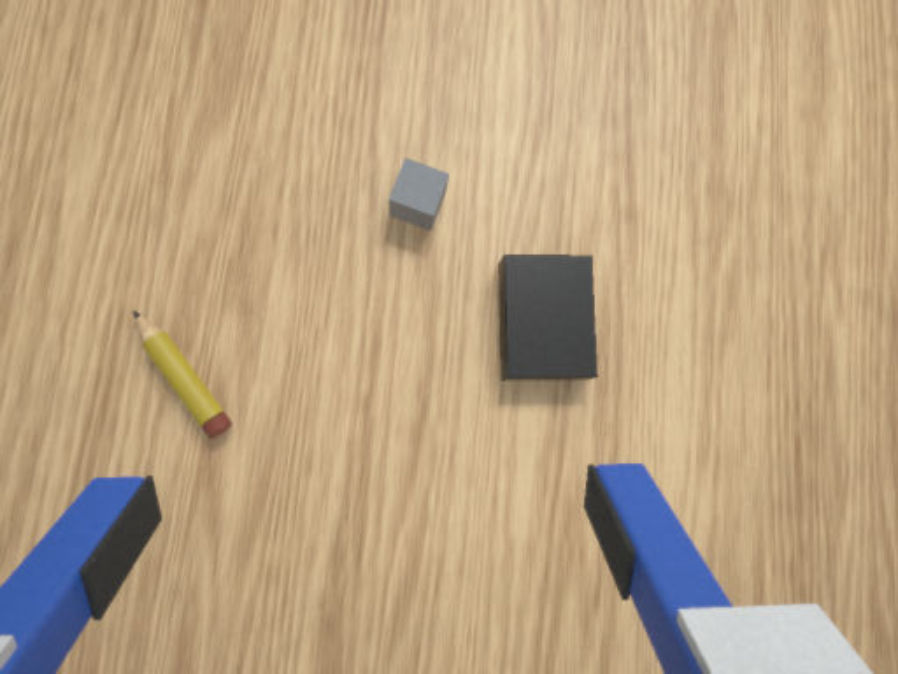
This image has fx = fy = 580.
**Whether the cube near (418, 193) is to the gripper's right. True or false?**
true

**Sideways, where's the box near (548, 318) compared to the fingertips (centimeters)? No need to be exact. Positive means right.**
10

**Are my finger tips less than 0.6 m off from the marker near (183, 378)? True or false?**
true

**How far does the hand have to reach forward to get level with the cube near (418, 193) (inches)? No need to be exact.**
12

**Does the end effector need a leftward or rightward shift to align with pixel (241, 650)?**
left

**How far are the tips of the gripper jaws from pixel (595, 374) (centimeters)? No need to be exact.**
29

